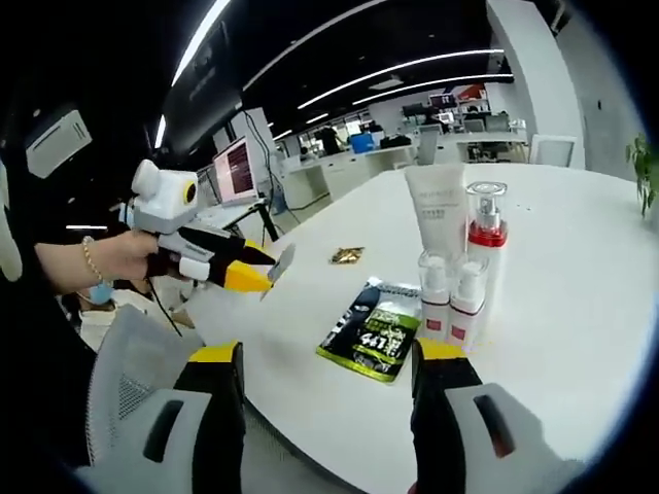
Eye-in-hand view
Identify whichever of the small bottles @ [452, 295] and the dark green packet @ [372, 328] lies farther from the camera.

The dark green packet

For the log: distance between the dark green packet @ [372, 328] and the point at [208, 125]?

0.762 m

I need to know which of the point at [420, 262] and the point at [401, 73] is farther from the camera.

The point at [401, 73]

